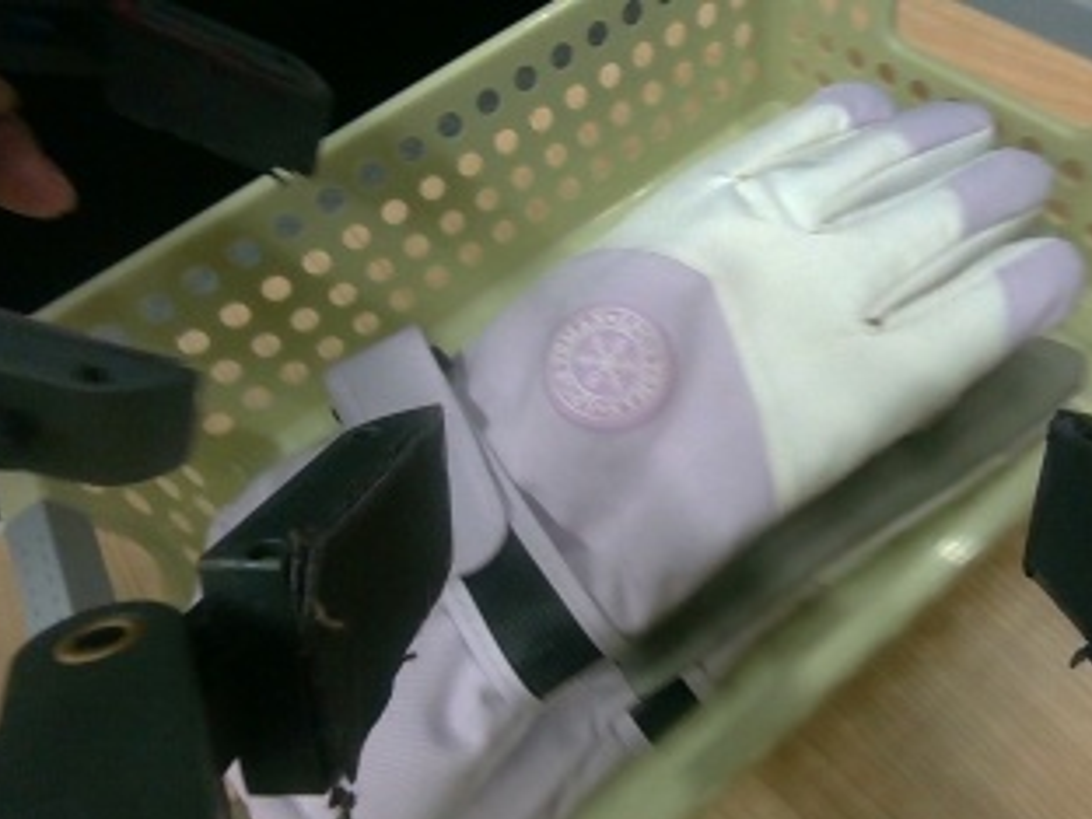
Width of the round lilac badge greater than 0.012 m? Return a boolean.
Answer:
true
Tell me the distance from the camera to the glove located at 810,288. Report lengths in m. Use a full sentence.
Answer:
From where the picture was taken, the glove located at 810,288 is about 0.180 m away.
Depth to the round lilac badge, please. Report lengths in m. Use a full sentence.
Answer:
Seen from the camera, the round lilac badge lies at a depth of 0.174 m.
How far does the light yellow-green basket lie from the point of view of this shot? Report lengths in m. Use a full sentence.
Answer:
In this image, the depth of the light yellow-green basket is roughly 0.263 m.
